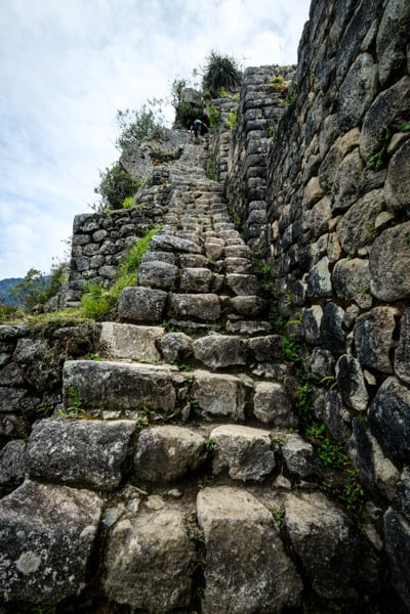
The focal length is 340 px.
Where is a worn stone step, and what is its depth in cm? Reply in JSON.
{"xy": [173, 393], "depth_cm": 140.1}
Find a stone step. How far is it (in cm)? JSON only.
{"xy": [163, 454], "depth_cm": 119.4}
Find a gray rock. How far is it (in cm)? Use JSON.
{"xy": [242, 547], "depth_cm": 101.9}
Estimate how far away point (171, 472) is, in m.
1.19
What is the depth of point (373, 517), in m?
1.07
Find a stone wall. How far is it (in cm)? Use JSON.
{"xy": [113, 235], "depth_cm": 357.2}
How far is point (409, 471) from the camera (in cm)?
93.5
